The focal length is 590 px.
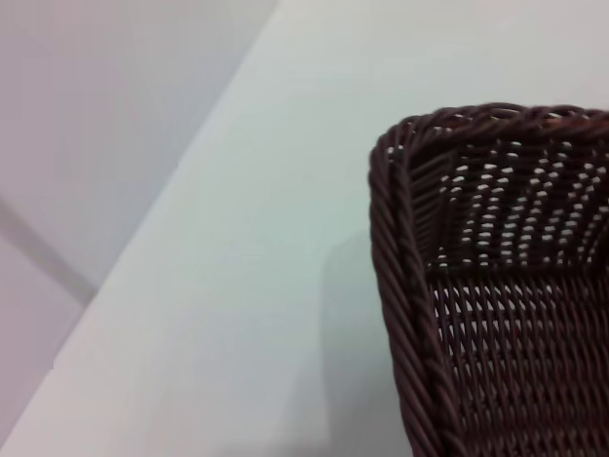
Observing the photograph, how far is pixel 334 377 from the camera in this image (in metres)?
0.389

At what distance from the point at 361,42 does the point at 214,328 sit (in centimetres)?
29.2

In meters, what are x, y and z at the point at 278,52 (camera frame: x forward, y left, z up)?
(0.549, 0.024, 0.163)

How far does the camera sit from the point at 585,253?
39.8cm

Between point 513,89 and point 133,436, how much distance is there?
387 mm

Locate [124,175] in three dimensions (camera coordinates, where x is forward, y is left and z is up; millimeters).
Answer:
(437, 133, 39)

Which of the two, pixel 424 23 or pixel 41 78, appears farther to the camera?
pixel 424 23

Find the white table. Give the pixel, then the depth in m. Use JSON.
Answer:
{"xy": [236, 318], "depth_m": 0.418}

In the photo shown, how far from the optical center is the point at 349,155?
0.479 meters

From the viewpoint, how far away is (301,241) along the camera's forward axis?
44.4cm

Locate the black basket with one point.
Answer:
(498, 318)

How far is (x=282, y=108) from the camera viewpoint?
0.513m

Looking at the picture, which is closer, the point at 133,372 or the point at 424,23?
the point at 133,372

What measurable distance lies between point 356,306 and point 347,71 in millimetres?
222

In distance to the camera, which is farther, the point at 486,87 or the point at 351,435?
the point at 486,87

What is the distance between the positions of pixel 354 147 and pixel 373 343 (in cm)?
16.5

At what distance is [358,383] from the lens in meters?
0.385

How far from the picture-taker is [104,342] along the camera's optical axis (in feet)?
1.386

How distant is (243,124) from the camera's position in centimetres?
51.0
